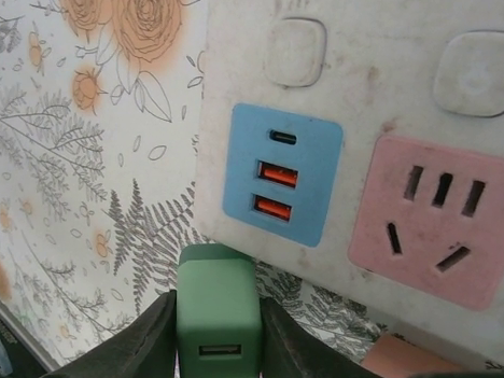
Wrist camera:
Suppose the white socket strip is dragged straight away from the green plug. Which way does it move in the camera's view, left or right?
right

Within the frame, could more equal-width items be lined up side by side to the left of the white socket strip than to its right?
yes

